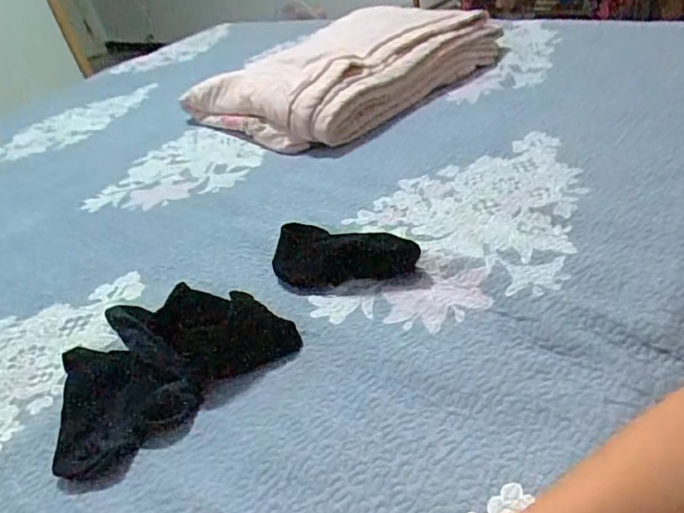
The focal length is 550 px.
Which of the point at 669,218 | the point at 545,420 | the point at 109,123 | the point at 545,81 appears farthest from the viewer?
the point at 109,123

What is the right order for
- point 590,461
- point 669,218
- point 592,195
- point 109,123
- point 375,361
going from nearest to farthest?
point 590,461
point 375,361
point 669,218
point 592,195
point 109,123

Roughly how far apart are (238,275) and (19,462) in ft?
0.897

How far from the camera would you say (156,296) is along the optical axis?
61.3 cm

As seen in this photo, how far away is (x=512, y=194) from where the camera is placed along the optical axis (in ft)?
2.127

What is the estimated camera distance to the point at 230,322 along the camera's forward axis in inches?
20.66

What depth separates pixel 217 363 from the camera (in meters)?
0.515

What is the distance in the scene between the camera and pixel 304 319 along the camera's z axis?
1.813 ft

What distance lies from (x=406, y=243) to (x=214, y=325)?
0.208 m

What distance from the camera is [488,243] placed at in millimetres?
589

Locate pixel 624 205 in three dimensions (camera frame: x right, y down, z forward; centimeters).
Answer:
(30.0, -5.4, 58.6)

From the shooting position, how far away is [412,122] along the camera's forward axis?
0.832 meters

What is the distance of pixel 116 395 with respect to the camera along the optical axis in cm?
48.7

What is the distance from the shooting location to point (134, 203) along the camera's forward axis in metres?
0.802

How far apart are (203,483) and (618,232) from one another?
0.454 m

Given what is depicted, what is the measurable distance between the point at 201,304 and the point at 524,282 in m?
0.310

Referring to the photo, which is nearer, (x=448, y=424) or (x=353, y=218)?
(x=448, y=424)

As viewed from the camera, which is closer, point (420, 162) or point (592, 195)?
point (592, 195)

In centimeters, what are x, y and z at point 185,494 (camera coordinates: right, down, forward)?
(-12.1, 18.3, 42.6)

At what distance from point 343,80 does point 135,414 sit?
1.697 feet

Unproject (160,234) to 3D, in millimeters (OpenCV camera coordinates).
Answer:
(-239, -29, 727)

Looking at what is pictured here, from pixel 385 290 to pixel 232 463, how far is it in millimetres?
225

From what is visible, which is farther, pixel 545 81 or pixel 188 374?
pixel 545 81
